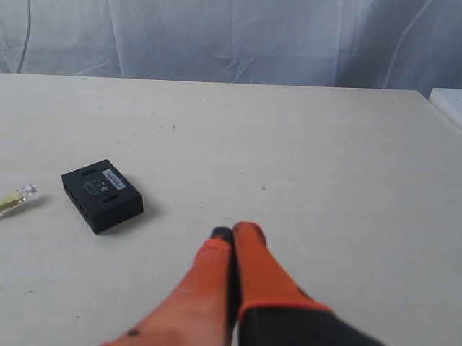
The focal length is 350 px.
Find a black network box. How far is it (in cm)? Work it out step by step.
Pixel: (102, 195)
Endpoints: (76, 206), (127, 181)
Size in the image = √((127 − 76)² + (206 − 181)²) = 57 px
True size ≈ 5.7 cm
Depth = focal length × true size / size in the image = 350 × 5.7 / 57 = 35.0 cm
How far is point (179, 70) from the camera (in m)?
0.818
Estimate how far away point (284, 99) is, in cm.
64.1
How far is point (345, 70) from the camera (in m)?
0.799
